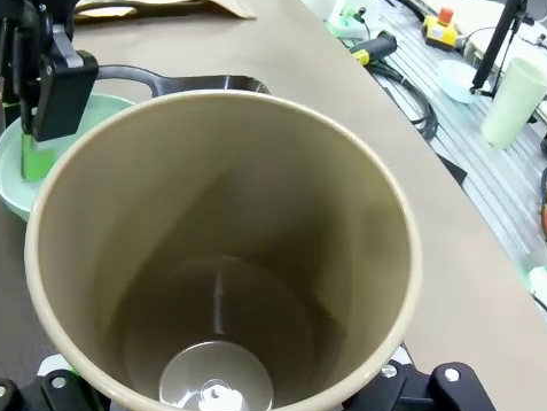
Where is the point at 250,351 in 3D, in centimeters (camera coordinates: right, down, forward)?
(-1.0, 6.6, 18.0)

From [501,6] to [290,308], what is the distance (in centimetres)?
148.7

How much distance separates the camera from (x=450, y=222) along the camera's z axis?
34.0cm

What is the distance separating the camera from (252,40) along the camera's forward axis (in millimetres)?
486

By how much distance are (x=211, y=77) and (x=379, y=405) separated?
13.27 inches

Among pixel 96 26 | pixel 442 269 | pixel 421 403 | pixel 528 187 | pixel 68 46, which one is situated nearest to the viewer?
pixel 421 403

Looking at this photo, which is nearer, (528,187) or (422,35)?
(528,187)

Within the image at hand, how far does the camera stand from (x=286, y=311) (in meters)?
0.167

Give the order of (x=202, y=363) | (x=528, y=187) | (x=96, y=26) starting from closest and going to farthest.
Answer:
(x=202, y=363) → (x=96, y=26) → (x=528, y=187)

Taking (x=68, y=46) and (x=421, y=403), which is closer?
(x=421, y=403)

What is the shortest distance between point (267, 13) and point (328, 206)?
50.5cm

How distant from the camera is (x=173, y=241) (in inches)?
6.00

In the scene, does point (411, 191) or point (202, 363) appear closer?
point (202, 363)

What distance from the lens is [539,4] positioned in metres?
2.286

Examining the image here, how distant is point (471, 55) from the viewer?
0.918m

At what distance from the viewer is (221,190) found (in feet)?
0.470

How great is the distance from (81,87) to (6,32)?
80mm

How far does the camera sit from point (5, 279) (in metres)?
0.228

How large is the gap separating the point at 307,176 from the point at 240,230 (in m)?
0.040

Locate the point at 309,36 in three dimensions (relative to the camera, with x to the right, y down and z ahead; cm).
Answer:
(4.9, -22.5, 52.2)

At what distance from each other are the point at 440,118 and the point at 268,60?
408 mm

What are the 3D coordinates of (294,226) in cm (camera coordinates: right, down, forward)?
(0.7, 0.7, 14.7)

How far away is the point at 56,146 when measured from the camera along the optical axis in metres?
0.226
